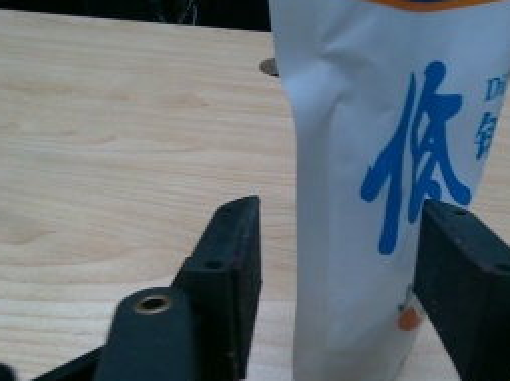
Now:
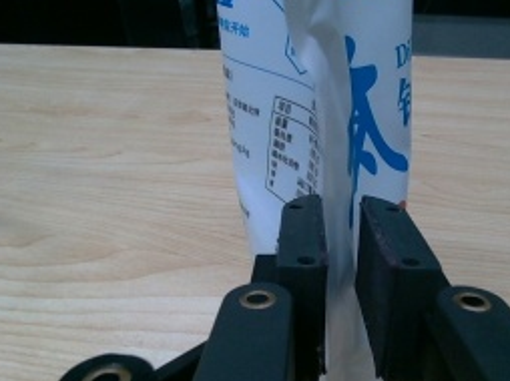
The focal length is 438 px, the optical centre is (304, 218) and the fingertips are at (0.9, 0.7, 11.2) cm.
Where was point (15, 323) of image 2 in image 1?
[27, 330]
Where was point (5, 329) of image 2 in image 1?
[16, 337]
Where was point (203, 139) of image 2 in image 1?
[203, 126]
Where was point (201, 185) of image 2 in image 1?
[209, 177]
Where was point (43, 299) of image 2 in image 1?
[55, 303]
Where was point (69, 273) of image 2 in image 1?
[79, 274]
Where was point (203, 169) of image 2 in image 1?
[208, 160]
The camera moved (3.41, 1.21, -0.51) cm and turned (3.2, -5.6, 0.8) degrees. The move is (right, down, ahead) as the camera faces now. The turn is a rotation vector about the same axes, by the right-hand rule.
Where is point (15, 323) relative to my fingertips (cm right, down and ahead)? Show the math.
Same point in image 1: (27, 330)
Lens distortion: small
With the camera's turn undone = (27, 330) rotated by (-3.2, 5.6, -0.8) degrees = (82, 353)
Parallax in x = 82 - 15 = 67 px
Pixels from centre = 82 - 304 = -222 px
Depth = (focal length * move right - pixels from centre * move ahead) / parallax = (438 * 3.41 - (-222) * (-0.51)) / 67 = (1493.58 - 113.22) / 67 = 1380.36 / 67 = 20.6 cm
Right of the camera: about -13.8 cm
Down from the camera: about 5.0 cm
From the fingertips = (right, down, depth) - fingertips = (-13.8, 5.0, 20.6) - (0.9, 0.7, 11.2) = (-14.7, 4.3, 9.4) cm
Between the fingers? no
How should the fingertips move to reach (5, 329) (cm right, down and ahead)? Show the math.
Same point in image 1: (16, 337)
Lens distortion: small
With the camera's turn undone = (16, 337) rotated by (-3.2, 5.6, -0.8) degrees = (71, 360)
Parallax in x = 71 - 5 = 66 px
Pixels from centre = 71 - 304 = -233 px
Depth = (focal length * move right - pixels from centre * move ahead) / parallax = (438 * 3.41 - (-233) * (-0.51)) / 66 = (1493.58 - 118.83) / 66 = 1374.75 / 66 = 20.8 cm
Right of the camera: about -14.4 cm
Down from the camera: about 5.4 cm
From the fingertips = (right, down, depth) - fingertips = (-14.4, 5.4, 20.8) - (0.9, 0.7, 11.2) = (-15.3, 4.7, 9.6) cm
Between the fingers? no
